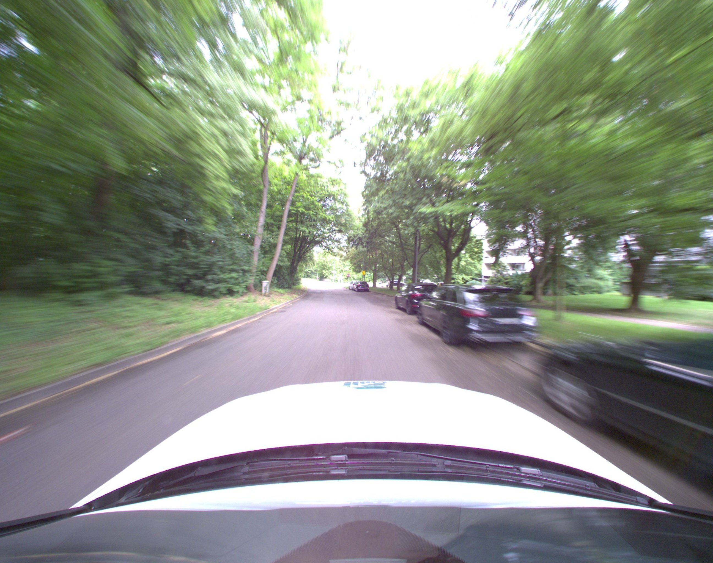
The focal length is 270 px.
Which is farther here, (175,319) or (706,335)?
(175,319)

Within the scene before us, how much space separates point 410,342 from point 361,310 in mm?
7307

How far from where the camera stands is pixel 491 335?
17.9ft

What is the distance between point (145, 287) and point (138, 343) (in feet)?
27.4

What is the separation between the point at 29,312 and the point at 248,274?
11.4 m

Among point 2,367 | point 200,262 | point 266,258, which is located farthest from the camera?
point 266,258

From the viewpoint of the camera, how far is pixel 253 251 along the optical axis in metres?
18.5

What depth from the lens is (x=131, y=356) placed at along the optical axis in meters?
5.11

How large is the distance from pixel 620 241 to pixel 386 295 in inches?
699

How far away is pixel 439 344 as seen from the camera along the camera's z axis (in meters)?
6.53

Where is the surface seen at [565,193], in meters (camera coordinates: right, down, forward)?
(4.02, -1.69, 5.26)

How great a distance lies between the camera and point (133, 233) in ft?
31.9

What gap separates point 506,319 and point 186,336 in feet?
25.2

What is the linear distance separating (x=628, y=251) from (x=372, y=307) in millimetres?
12921

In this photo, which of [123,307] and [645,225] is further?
[123,307]

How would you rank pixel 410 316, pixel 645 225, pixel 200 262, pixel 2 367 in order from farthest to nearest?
pixel 200 262 > pixel 410 316 > pixel 645 225 > pixel 2 367

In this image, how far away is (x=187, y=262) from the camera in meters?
15.1

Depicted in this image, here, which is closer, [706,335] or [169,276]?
[706,335]

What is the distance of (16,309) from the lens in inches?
224

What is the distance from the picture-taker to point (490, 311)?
5.17 m

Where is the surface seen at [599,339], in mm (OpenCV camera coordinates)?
(2592, 645, 2901)

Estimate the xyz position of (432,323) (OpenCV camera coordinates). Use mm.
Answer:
(2082, 1259, 7842)

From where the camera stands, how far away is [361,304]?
17.9m
